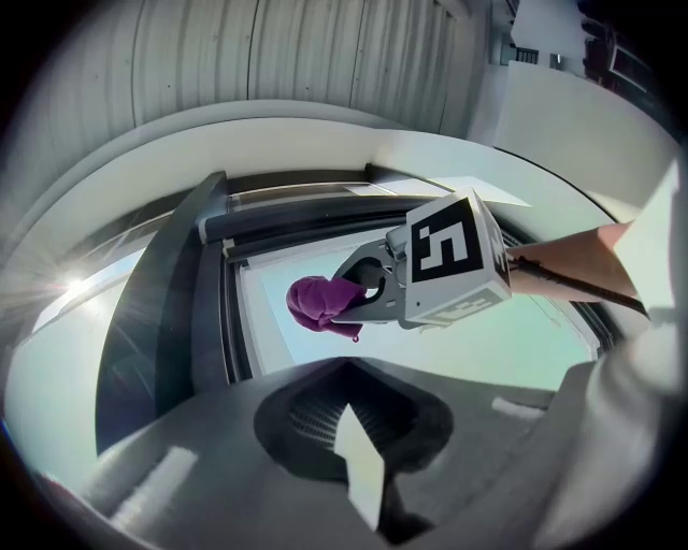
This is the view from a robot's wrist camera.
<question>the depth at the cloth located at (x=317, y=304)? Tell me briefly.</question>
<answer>Close to 7.4 in.</answer>
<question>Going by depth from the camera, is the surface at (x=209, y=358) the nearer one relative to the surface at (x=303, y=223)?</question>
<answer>Yes</answer>
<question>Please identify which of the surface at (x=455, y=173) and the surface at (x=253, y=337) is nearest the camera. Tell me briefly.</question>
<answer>It's the surface at (x=253, y=337).</answer>
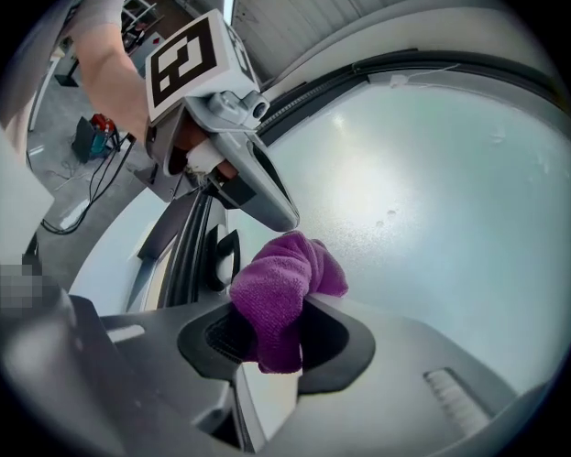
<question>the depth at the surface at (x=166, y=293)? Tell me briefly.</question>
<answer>Close to 4.4 in.</answer>
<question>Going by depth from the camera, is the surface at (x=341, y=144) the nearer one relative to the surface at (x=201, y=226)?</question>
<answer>No</answer>
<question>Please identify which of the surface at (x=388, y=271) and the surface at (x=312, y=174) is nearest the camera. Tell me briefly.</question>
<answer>It's the surface at (x=388, y=271).</answer>
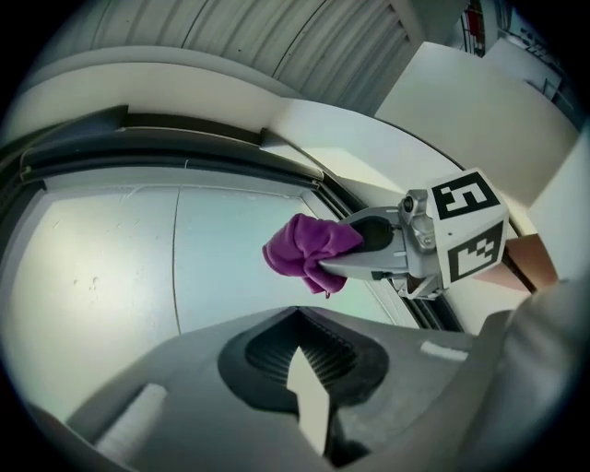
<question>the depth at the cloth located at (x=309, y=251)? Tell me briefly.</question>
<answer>Close to 5.9 in.</answer>
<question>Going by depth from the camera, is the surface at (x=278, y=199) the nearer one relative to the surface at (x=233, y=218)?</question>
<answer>No</answer>
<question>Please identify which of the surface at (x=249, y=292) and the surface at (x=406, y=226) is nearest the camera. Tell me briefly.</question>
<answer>It's the surface at (x=406, y=226).</answer>
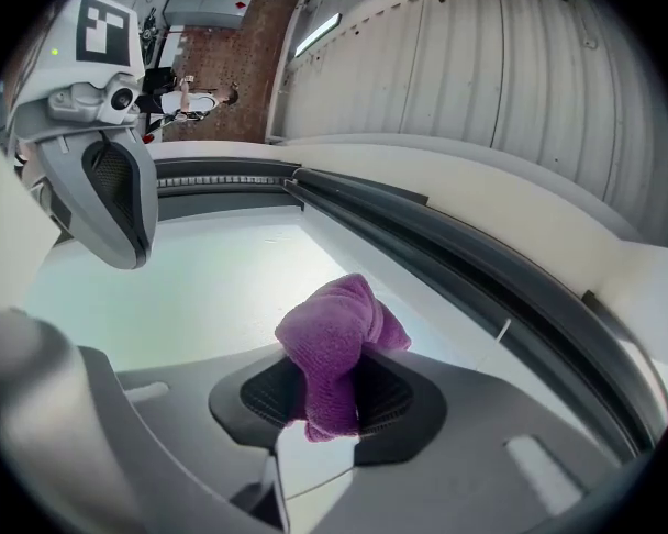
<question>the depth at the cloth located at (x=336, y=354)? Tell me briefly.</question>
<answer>Close to 3.0 in.</answer>
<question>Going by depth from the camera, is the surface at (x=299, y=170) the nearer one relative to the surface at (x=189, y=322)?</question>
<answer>No</answer>
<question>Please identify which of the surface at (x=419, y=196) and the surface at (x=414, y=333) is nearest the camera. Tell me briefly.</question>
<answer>It's the surface at (x=414, y=333).</answer>
